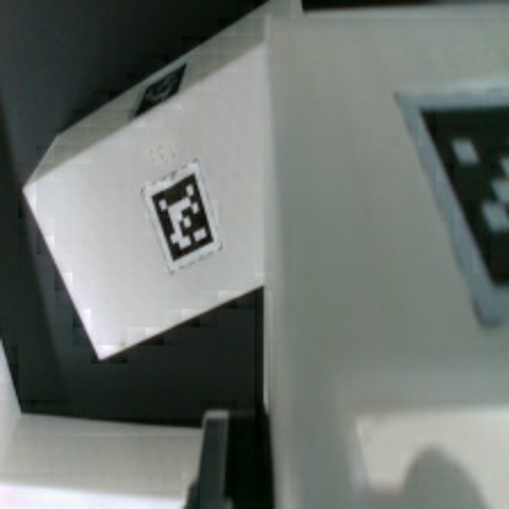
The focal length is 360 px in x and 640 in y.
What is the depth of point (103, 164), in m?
0.145
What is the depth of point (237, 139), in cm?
13.9
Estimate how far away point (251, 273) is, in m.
0.159
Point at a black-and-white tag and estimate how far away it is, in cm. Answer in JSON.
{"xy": [178, 205], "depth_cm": 14.9}
